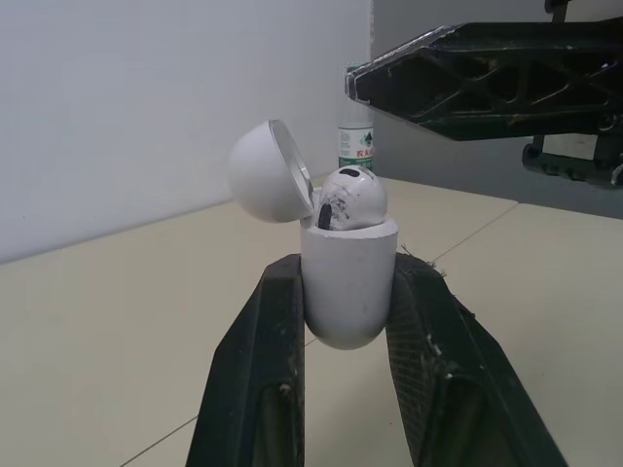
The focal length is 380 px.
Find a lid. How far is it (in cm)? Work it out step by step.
Pixel: (271, 187)
Endpoints: (252, 130), (283, 222)
Apparent size = sqrt((283 - 252)**2 + (222 - 130)**2) = 97 px
Real size ~ 2.0 cm
Depth = focal length * real size / apparent size = 380 * 2.0 / 97 = 7.8 cm
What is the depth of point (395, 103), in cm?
9.1
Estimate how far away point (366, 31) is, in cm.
93.2
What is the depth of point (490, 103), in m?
0.088
